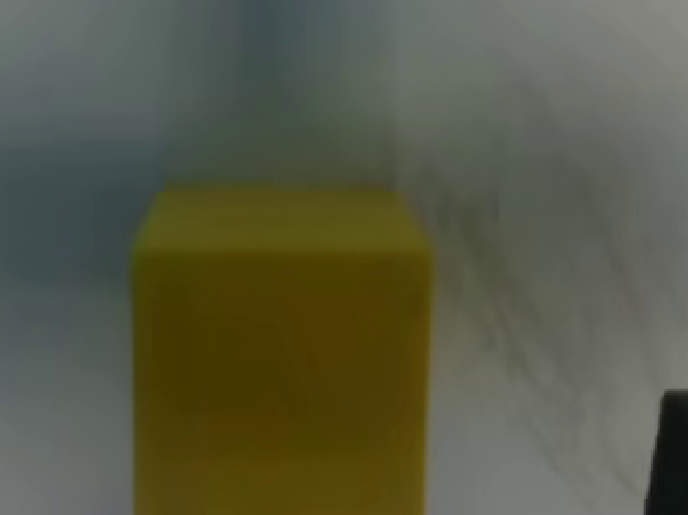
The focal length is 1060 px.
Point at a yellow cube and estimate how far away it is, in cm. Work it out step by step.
Position in the image: (282, 299)
Opposite edges: (135, 357), (426, 357)
Apparent size = 426 - 135 = 291 px
Actual size ~ 4.1 cm
Depth = focal length * actual size / apparent size = 1060 * 4.1 / 291 = 14.9 cm
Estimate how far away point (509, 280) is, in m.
0.19
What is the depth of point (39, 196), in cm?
18.8
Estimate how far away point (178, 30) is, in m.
0.18
